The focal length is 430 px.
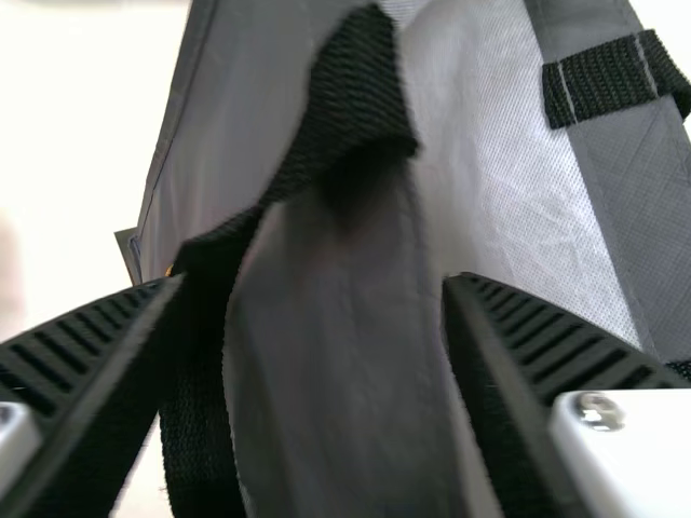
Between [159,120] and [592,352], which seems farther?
[159,120]

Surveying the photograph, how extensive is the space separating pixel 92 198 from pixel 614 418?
1.571 feet

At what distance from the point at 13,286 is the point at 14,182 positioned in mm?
102

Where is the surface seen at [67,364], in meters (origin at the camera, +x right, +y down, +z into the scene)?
(-0.052, 0.020, 0.078)

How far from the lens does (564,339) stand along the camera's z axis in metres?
0.084

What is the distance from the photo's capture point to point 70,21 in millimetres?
467

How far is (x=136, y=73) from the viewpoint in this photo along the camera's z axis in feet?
1.571

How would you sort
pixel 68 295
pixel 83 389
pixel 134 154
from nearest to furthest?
pixel 83 389 < pixel 68 295 < pixel 134 154

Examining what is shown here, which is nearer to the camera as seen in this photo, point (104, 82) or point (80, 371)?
point (80, 371)

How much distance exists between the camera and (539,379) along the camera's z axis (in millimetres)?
75

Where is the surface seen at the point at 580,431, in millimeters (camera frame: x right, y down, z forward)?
(34, 25, 61)

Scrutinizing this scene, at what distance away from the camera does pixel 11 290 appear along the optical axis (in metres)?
0.381

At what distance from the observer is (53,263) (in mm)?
399

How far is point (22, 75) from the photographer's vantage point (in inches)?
17.04

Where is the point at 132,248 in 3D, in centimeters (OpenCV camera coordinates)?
(-21.7, -1.0, 42.9)

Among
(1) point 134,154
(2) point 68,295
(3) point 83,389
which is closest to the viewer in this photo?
(3) point 83,389

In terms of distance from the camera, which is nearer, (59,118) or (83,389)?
(83,389)

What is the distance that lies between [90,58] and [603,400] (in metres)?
0.567

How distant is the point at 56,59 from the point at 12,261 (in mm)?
225

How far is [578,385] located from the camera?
73mm

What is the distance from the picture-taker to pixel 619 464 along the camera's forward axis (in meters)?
0.056

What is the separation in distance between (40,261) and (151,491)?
0.237 meters
